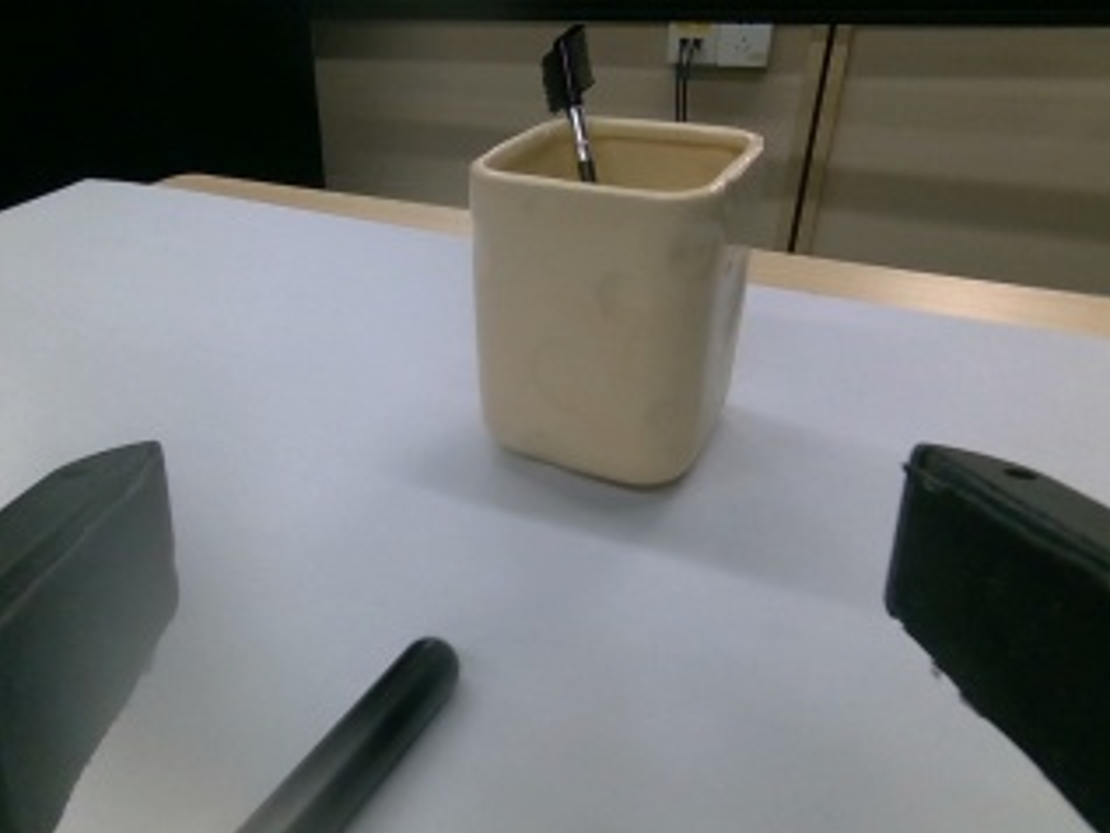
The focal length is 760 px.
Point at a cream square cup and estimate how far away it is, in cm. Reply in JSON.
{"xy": [607, 257], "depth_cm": 22.4}
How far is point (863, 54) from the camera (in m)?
1.245
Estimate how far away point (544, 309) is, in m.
0.245
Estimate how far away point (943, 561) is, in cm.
8.1
